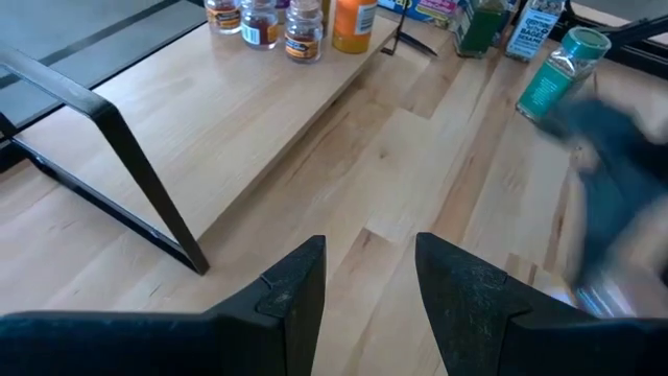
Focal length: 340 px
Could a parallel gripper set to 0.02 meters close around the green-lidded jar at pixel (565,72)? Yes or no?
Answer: No
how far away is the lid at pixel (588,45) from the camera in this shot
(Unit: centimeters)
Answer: Its depth is about 35.7 centimeters.
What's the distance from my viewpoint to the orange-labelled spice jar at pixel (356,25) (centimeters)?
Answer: Around 38.0 centimeters.
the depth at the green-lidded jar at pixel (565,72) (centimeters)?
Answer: 38.4 centimeters or so.
